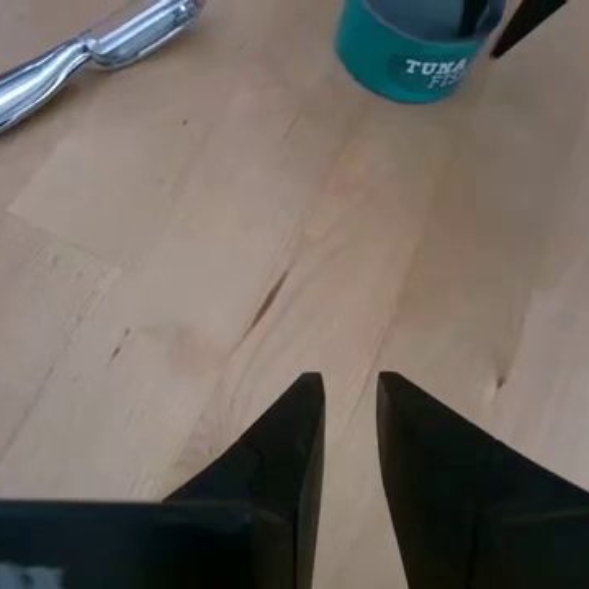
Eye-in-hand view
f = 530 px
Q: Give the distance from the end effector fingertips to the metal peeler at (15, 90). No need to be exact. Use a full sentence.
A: The separation between the fingertips and the metal peeler at (15, 90) measures 17 cm.
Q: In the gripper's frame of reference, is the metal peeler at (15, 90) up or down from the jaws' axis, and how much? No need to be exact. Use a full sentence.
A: For the arm to point straight at the metal peeler at (15, 90), its up/down shift in the tool frame is 6 cm up.
